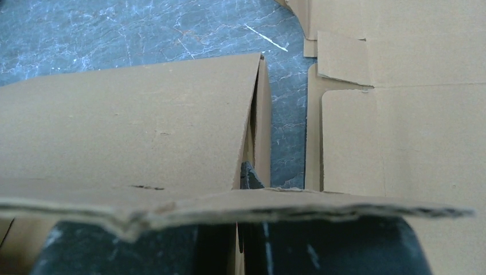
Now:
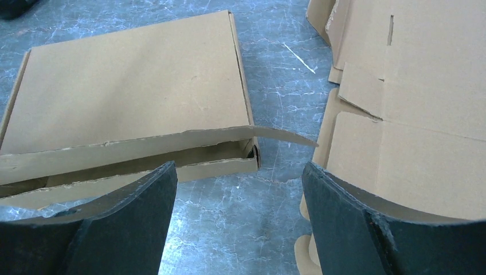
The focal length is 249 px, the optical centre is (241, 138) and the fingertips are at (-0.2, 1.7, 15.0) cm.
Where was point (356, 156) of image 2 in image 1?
[353, 137]
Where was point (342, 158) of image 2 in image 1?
[338, 145]
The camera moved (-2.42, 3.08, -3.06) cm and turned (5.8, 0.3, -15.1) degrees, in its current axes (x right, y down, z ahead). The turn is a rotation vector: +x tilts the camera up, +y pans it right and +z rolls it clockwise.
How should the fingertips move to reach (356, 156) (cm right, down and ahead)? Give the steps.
Match in image 1: (353, 137)
Lens distortion: small
Corrected for the turn = (353, 137) rotated by (-5.8, -0.3, 15.1) degrees = (346, 191)
Shift in y = 191 - 156 = 35 px
Pixels from centre = 191 - 138 = 53 px
Depth = (focal length * move down - pixels from centre * move ahead) / shift = (249 * 3.08 - 53 * (-3.06)) / 35 = (766.92 - (-162.18)) / 35 = 929.1 / 35 = 26.5 cm
Right of the camera = (x - centre x) * depth / focal length = (356 - 241) * 26.5 / 249 = 12.2 cm
Down from the camera = (y - centre y) * depth / focal length = (156 - 138) * 26.5 / 249 = 1.9 cm
From the fingertips = (right, down, depth) - fingertips = (12.2, 1.9, 26.5) - (-0.2, 1.7, 15.0) = (12.4, 0.2, 11.5) cm
Would the fingertips close on that exact spot? no
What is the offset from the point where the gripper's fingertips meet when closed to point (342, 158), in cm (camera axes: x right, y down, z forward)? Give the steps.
Match in image 1: (338, 145)
Lens distortion: small
Corrected for the turn = (338, 145) rotated by (-5.8, -0.3, 15.1) degrees = (329, 195)
Shift in y = 195 - 158 = 37 px
Pixels from centre = 195 - 138 = 57 px
Depth = (focal length * move down - pixels from centre * move ahead) / shift = (249 * 3.08 - 57 * (-3.06)) / 37 = (766.92 - (-174.42)) / 37 = 941.34 / 37 = 25.4 cm
Right of the camera = (x - centre x) * depth / focal length = (342 - 241) * 25.4 / 249 = 10.3 cm
Down from the camera = (y - centre y) * depth / focal length = (158 - 138) * 25.4 / 249 = 2.0 cm
From the fingertips = (right, down, depth) - fingertips = (10.3, 2.0, 25.4) - (-0.2, 1.7, 15.0) = (10.5, 0.3, 10.4) cm
Would the fingertips close on that exact spot? no
